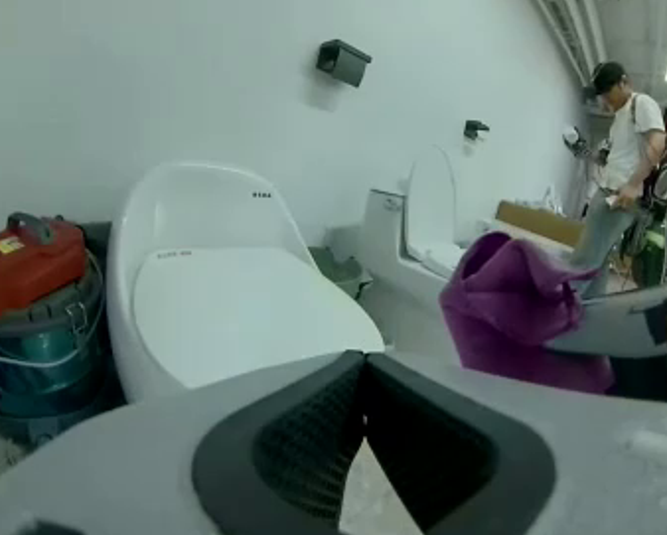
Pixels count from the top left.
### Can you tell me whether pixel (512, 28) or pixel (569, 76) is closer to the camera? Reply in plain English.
Of pixel (512, 28) and pixel (569, 76), nearest the camera position is pixel (512, 28).

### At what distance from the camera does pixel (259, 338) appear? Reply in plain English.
From where the picture was taken, pixel (259, 338) is about 0.42 m away.

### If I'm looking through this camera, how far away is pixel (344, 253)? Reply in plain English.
The camera sees pixel (344, 253) at a depth of 1.29 m.

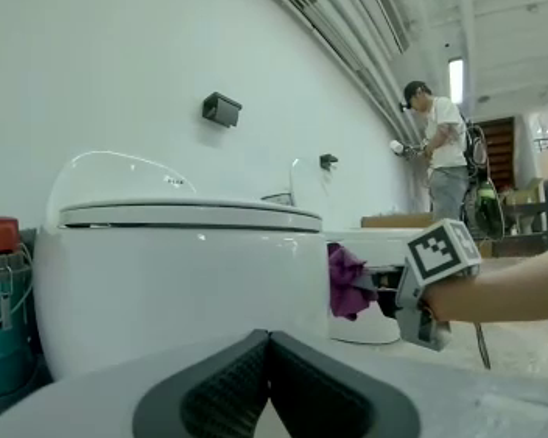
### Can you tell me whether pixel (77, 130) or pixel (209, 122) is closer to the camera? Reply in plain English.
Of pixel (77, 130) and pixel (209, 122), nearest the camera position is pixel (77, 130).

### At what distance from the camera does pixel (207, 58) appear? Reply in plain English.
From where the picture was taken, pixel (207, 58) is about 1.12 m away.

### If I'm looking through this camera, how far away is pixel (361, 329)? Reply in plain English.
The camera sees pixel (361, 329) at a depth of 0.85 m.

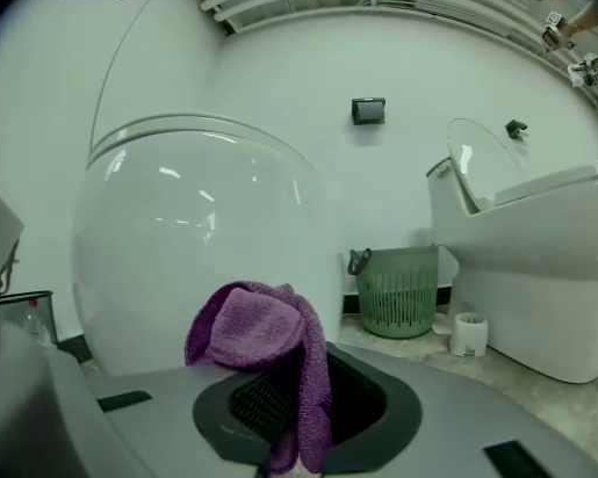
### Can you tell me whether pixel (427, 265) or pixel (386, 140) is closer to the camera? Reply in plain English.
Of pixel (427, 265) and pixel (386, 140), nearest the camera position is pixel (427, 265).

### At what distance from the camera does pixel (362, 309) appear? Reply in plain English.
From where the picture was taken, pixel (362, 309) is about 0.60 m away.

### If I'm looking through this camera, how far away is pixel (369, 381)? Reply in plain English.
The camera sees pixel (369, 381) at a depth of 0.06 m.

